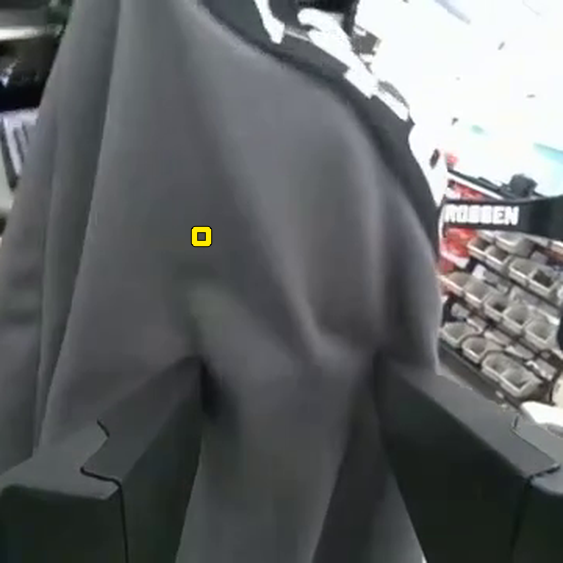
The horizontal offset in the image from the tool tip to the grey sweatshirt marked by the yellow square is 0.020 meters to the left.
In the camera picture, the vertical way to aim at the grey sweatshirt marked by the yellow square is up.
